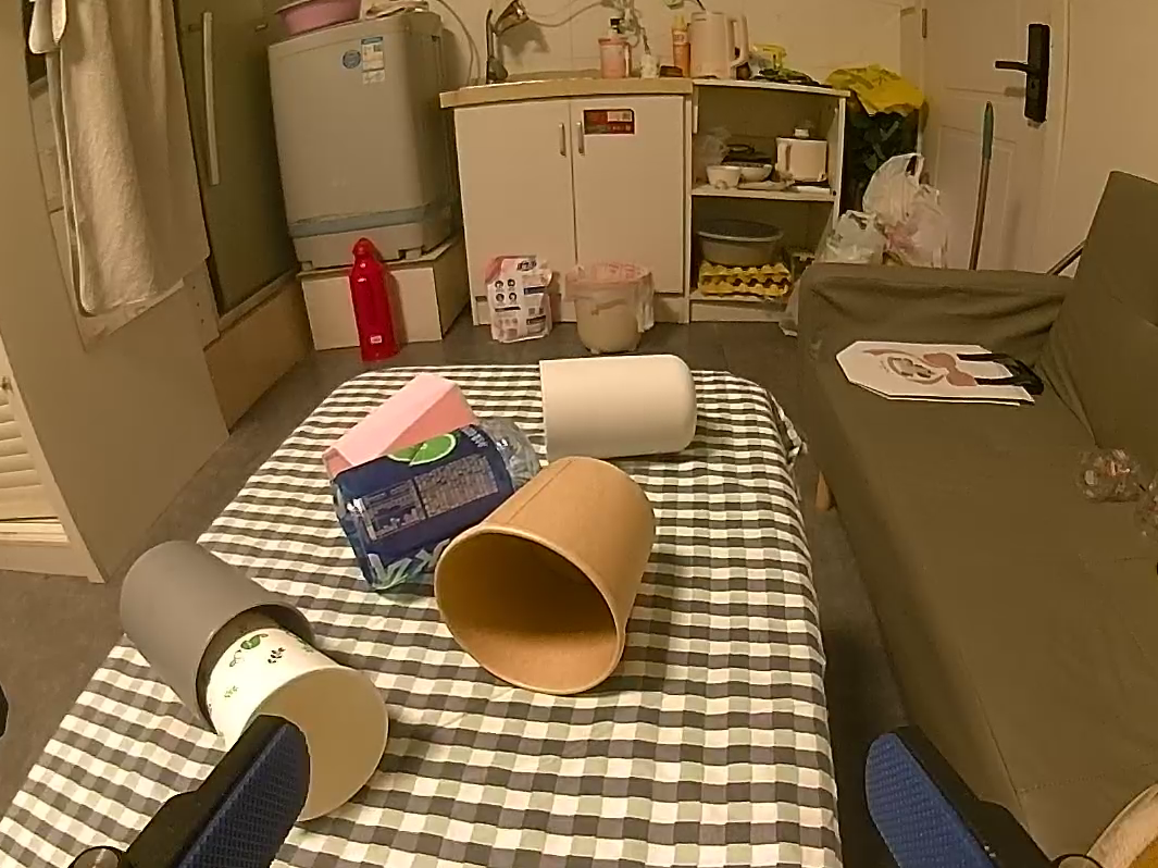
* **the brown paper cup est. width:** 0.083 metres.
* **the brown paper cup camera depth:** 0.352 metres.
